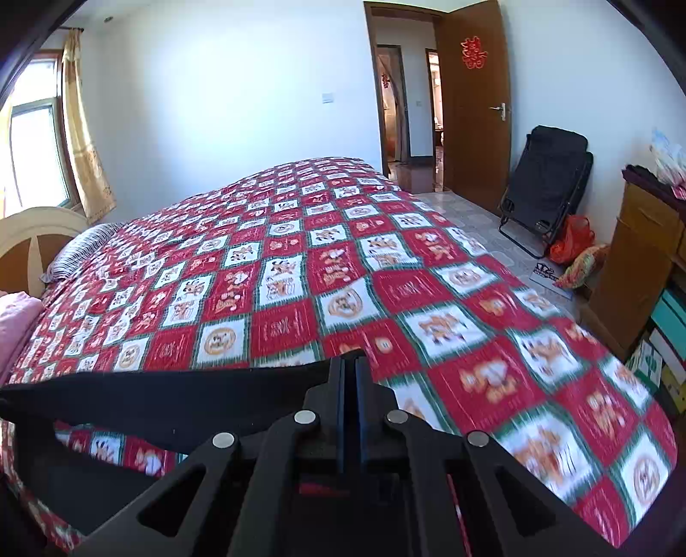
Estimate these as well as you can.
The camera is separated from the spot at pixel (440, 170) by 349cm.
The open brown door seen at (476, 129) and the spot at pixel (524, 207) are 93cm apart.
The spot at pixel (524, 207) has a depth from the camera of 148cm.
The camera depth at the open brown door seen at (476, 129) is 181cm.
The z-distance from the camera to the spot at pixel (338, 99) is 180cm.
